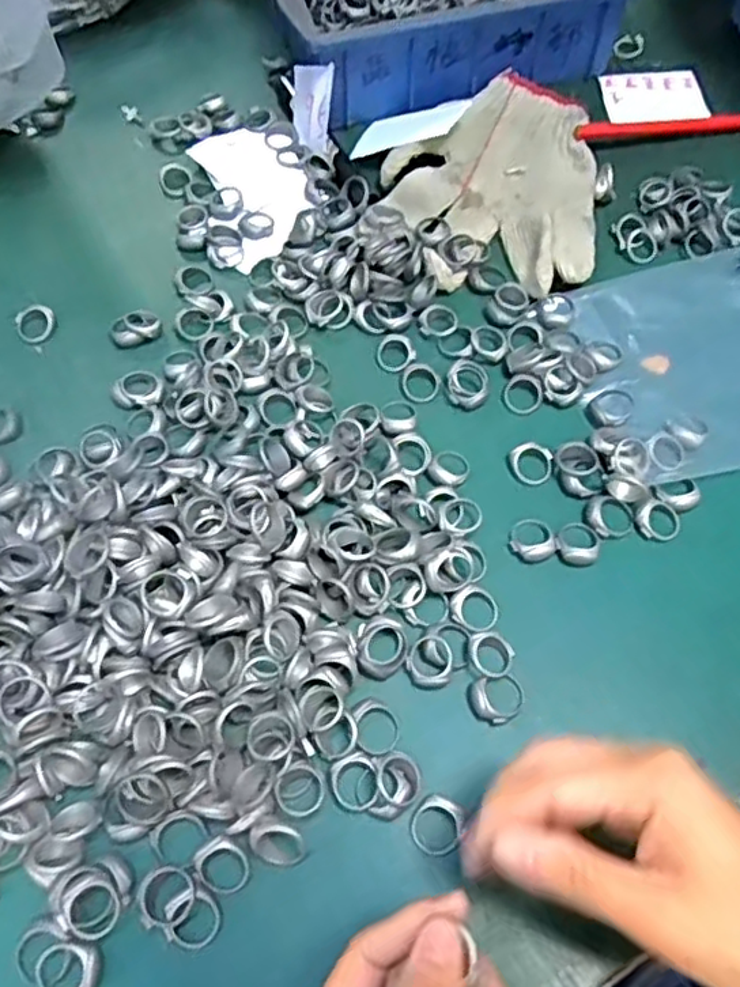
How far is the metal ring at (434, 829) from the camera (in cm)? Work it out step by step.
Edges: (437, 794), (437, 857)
True size ≈ 2.7 cm
Size in pixels = 857 - 794 = 63 px
Focal length ≈ 770 px
Distance from the camera = focal length × true size / size in pixels = 770 × 2.7 / 63 = 33.0 cm
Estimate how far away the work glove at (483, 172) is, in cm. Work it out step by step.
Edges: (528, 80), (530, 295)
True size ≈ 14.2 cm
Size in pixels = √((530 - 528)² + (295 - 80)²) = 215 px
Distance from the camera = focal length × true size / size in pixels = 770 × 14.2 / 215 = 50.9 cm
